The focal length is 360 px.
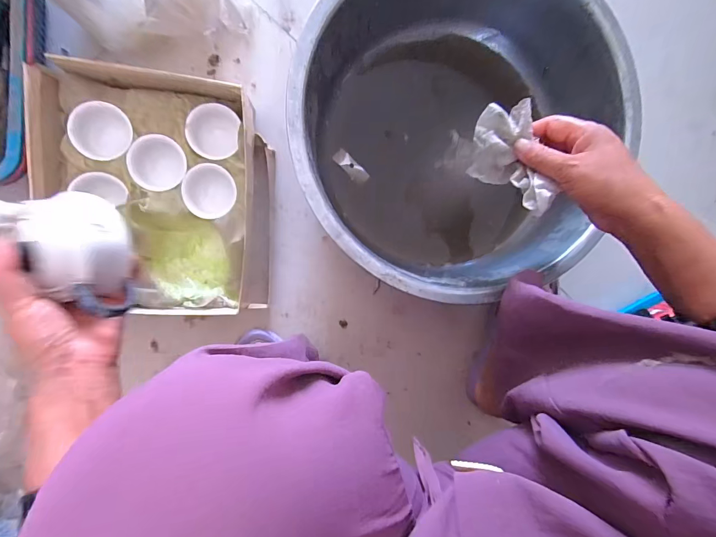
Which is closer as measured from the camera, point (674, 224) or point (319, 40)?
point (674, 224)

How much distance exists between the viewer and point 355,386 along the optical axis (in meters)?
0.181

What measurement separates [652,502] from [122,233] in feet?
1.314

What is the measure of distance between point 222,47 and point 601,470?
594mm

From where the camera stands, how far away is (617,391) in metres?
0.198

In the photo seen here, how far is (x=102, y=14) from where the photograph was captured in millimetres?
416

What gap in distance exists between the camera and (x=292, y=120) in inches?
14.13

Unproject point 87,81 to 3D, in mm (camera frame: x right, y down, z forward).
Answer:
(-310, -213, 417)

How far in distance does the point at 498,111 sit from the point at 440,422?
1.402 ft

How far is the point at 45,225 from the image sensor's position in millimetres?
290

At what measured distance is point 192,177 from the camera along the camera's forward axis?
1.444ft

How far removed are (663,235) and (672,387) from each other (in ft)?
0.516

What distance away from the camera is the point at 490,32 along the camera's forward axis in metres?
0.477

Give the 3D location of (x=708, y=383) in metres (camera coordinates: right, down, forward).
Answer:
(0.172, 0.057, 0.170)

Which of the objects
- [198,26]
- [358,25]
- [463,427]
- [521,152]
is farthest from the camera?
[463,427]

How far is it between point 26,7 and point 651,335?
65.2 cm

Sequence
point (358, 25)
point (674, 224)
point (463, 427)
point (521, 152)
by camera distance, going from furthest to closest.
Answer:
point (463, 427), point (358, 25), point (521, 152), point (674, 224)

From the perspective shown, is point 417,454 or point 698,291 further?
point 417,454

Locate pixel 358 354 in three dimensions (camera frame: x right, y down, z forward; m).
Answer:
(0.001, 0.128, 0.522)

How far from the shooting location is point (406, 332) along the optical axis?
1.735 feet

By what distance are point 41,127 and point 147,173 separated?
0.351 feet

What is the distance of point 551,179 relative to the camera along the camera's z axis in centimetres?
33.6

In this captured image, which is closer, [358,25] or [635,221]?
[635,221]
